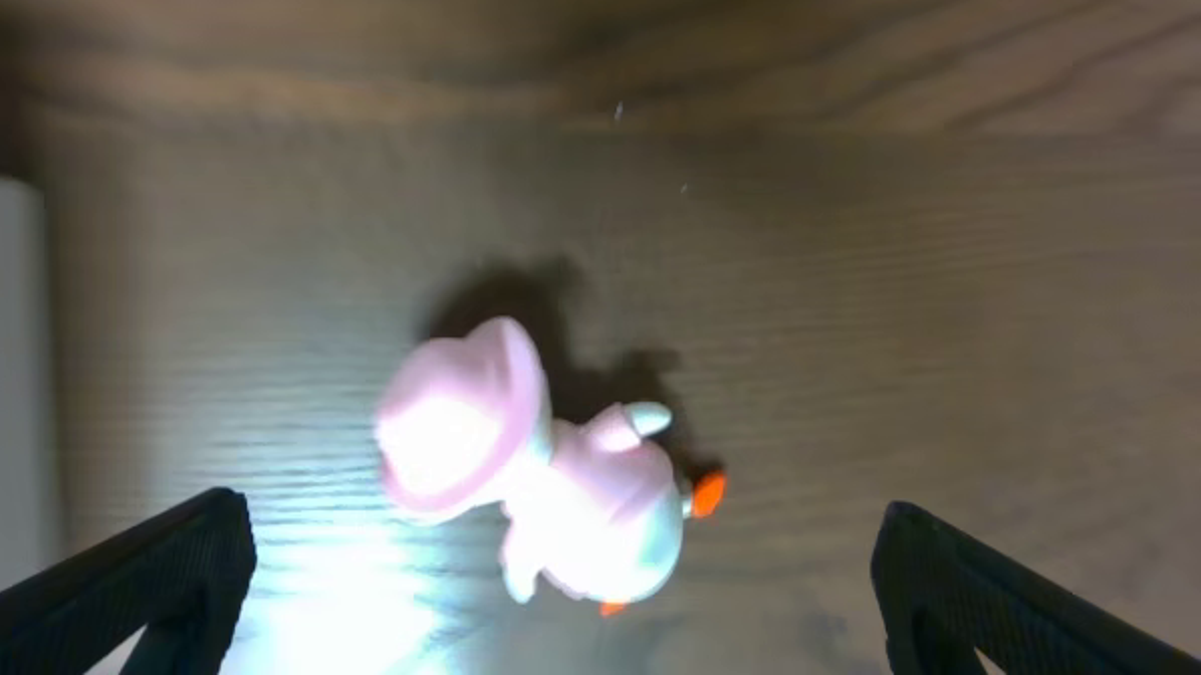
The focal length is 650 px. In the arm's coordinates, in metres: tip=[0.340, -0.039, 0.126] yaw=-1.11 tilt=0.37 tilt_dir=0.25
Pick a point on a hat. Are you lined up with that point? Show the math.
Hat: pixel (458, 414)
Where the gripper would land: (528, 414)
Error right in the image: about -0.019 m
Error up in the image: about 0.000 m
Image right, in the arm's axes = (cos(yaw), sin(yaw)) = (cos(-1.11), sin(-1.11)) = (0.445, -0.896)
Image up, in the arm's axes = (-sin(yaw), cos(yaw)) = (0.896, 0.445)
Move = error right * image right + error up * image up = -0.019 * (0.445, -0.896) + 0.000 * (0.896, 0.445) = (-0.008, 0.017) m
New position = tip + move = (0.340, -0.039) + (-0.008, 0.017) = (0.332, -0.022) m
Length of the move = sqrt((-0.008)^2 + 0.017^2) = 0.019 m
Lined up (within 0.02 m)? 0.019 < 0.02, so yes
